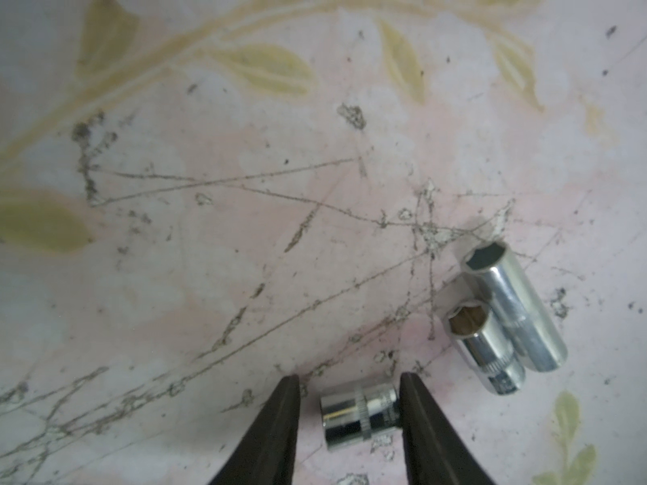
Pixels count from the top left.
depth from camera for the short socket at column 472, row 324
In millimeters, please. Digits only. 93
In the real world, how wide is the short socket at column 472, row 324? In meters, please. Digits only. 0.016
